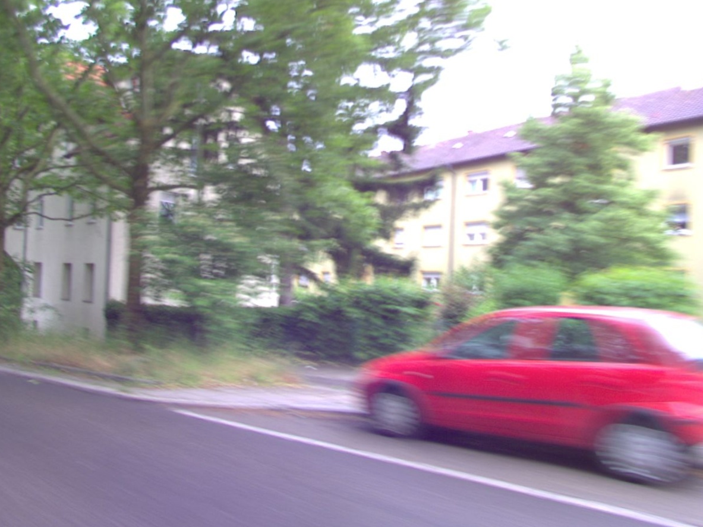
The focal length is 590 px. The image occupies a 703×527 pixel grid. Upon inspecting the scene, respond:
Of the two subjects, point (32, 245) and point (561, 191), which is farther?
point (32, 245)

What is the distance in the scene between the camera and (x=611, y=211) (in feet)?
43.3

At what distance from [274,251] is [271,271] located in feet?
4.53

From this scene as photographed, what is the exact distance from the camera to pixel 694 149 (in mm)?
24807

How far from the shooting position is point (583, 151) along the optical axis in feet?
54.7

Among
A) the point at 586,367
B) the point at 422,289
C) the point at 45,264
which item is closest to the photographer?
the point at 586,367

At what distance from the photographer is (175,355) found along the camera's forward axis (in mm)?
9698

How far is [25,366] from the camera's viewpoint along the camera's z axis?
11.7 meters

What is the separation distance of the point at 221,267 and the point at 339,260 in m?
12.4

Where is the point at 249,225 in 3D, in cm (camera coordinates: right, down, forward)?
(-186, -67, 1082)

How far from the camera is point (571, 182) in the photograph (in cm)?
1572

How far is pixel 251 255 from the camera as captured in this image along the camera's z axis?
9618 mm

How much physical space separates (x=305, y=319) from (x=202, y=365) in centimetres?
740

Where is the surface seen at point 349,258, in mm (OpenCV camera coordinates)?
(-70, -169, 21199)

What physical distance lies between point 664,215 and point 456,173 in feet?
64.8

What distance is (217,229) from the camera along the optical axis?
9671 millimetres

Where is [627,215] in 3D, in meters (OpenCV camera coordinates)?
(6.19, -1.04, 13.34)

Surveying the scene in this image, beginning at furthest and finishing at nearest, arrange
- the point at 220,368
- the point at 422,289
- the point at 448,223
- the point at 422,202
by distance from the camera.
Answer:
1. the point at 448,223
2. the point at 422,202
3. the point at 422,289
4. the point at 220,368

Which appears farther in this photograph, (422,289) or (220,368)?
(422,289)

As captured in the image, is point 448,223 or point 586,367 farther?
point 448,223

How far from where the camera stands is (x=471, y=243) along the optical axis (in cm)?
3391

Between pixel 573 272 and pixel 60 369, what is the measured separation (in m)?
12.5

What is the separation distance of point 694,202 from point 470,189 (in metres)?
12.3
